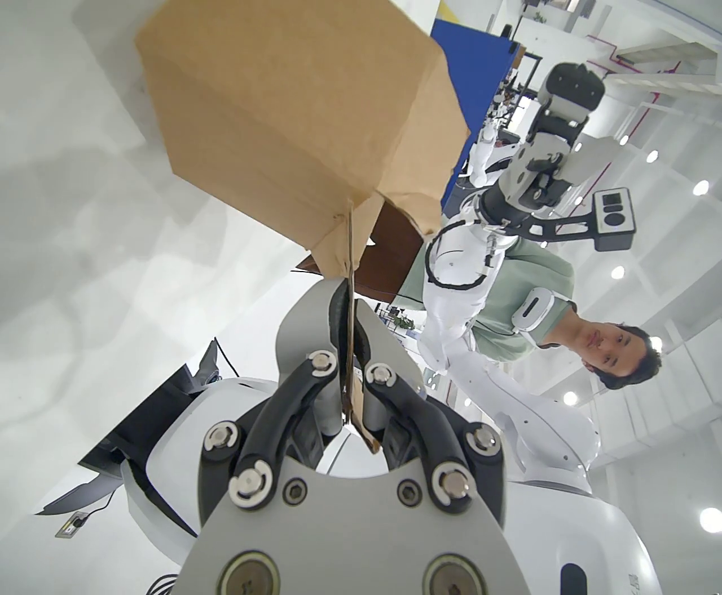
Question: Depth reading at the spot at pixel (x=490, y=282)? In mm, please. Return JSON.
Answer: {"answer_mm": 417}

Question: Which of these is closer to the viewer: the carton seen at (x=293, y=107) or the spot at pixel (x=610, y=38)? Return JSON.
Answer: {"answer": "carton seen at (x=293, y=107)"}

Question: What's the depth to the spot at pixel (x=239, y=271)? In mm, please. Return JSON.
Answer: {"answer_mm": 243}

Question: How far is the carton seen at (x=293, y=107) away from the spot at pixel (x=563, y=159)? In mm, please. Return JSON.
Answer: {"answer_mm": 244}

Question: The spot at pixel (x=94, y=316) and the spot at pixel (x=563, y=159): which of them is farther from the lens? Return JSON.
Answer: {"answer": "spot at pixel (x=563, y=159)"}

